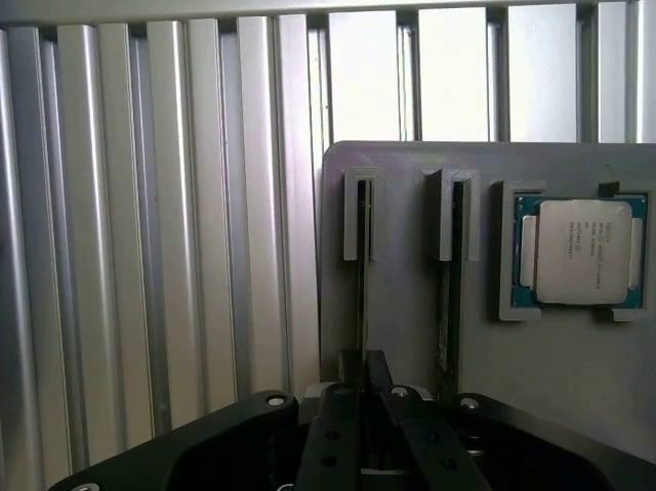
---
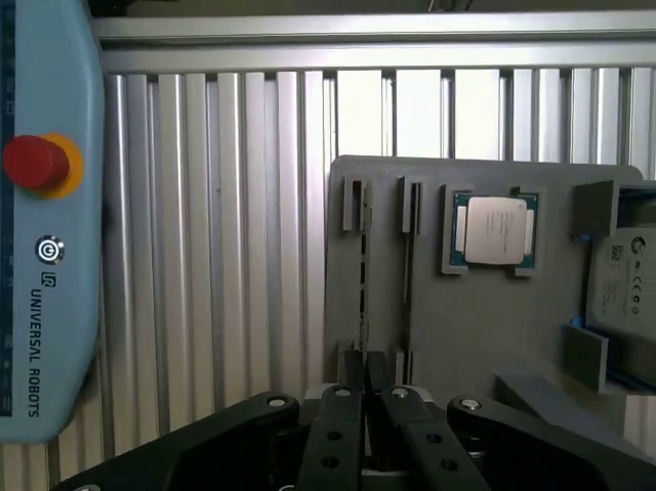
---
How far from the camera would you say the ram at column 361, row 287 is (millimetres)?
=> About 271 mm
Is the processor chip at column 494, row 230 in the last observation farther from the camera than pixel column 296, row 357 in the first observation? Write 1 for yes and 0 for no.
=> 1
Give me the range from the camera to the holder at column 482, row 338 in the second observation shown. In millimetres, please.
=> About 271 mm
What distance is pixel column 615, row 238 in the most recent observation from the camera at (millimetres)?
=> About 239 mm
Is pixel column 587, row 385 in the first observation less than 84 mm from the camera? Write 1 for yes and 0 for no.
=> 0
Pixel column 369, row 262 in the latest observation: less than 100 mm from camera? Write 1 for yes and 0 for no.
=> 0
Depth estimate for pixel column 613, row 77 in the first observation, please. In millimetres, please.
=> About 178 mm
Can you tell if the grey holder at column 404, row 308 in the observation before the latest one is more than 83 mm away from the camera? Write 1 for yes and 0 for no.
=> 1
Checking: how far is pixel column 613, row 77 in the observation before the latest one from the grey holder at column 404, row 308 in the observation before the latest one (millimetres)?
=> About 139 mm
